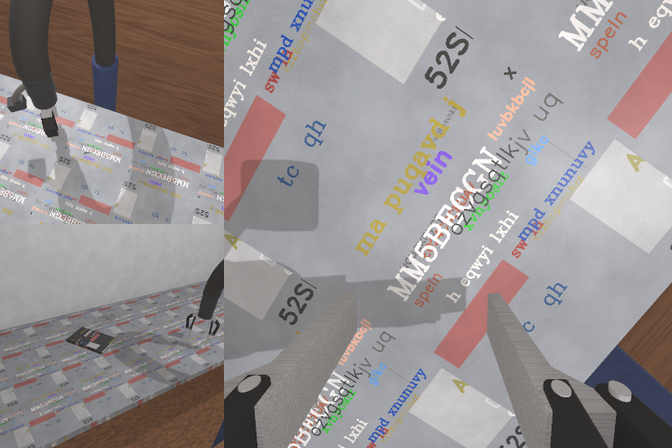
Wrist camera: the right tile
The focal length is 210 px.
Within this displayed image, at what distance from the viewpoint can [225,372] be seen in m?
0.150

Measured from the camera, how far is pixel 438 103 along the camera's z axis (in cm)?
12.3

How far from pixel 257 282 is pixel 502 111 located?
0.193m

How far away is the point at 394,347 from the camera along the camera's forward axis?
14.9cm

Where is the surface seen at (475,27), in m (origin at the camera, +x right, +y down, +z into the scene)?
(0.015, -0.112, 0.117)

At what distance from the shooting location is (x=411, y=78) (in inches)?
4.73

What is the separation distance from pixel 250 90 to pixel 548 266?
0.701 ft

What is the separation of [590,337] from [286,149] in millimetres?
231

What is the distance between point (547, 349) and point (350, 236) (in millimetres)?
151

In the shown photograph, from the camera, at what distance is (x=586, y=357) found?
0.500 feet

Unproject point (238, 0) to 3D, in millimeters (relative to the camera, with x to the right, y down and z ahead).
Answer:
(-122, -130, 111)

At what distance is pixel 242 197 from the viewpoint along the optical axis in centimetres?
13.0

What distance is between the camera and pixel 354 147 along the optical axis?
12.6cm

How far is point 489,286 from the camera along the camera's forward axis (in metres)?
0.143

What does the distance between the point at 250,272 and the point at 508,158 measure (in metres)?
0.184

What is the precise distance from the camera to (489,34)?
11.7cm

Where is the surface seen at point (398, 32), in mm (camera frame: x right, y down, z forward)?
(-29, -111, 116)
